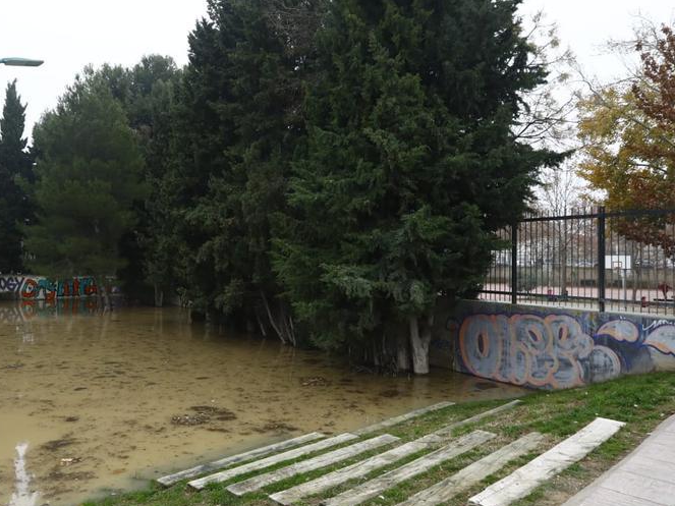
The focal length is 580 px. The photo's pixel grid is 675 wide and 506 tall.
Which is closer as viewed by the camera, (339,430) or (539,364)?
(339,430)

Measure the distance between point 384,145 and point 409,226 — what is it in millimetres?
1749

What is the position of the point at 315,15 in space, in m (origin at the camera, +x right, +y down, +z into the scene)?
(-0.69, -6.88, 16.69)

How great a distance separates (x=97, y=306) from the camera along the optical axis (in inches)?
1258

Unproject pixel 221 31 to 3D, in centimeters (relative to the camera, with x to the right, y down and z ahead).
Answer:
(-423, -802, 2054)

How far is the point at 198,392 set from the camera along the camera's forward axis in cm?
1221

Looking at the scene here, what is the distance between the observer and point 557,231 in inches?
473

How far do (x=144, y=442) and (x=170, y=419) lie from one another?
129 cm

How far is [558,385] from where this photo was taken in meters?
11.5

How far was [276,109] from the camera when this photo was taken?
18002mm

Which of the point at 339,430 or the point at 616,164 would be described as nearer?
the point at 339,430

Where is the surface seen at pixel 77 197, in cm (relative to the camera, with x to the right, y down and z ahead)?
(-1303, -281, 2801)

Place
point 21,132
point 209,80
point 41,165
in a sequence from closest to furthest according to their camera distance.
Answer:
point 209,80, point 41,165, point 21,132

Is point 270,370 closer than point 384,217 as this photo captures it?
No

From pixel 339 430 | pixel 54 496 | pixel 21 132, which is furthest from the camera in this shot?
pixel 21 132

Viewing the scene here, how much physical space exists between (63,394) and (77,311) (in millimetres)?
19784

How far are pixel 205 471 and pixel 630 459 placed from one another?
448cm

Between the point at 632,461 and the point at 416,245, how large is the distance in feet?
23.0

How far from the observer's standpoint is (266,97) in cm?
1755

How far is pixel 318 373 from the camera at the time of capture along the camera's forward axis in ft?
47.9

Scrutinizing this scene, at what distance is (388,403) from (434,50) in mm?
7677

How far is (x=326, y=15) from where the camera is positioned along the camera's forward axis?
14.7m

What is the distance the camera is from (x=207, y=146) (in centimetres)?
2044
